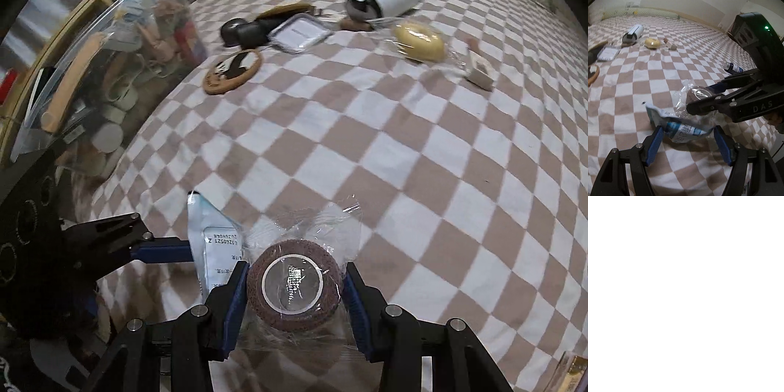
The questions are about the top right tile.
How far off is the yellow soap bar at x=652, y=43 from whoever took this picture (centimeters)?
Estimated at 26.8 centimeters.
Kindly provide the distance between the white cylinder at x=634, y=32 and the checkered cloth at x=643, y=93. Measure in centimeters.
~27.2 centimeters
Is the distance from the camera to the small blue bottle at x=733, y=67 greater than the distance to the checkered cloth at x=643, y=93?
yes
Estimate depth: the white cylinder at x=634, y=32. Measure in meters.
The camera is 0.243 meters from the white cylinder at x=634, y=32.
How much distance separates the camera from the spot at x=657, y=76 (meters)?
Roughly 0.216 meters.
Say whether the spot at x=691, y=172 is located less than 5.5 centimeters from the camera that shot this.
no
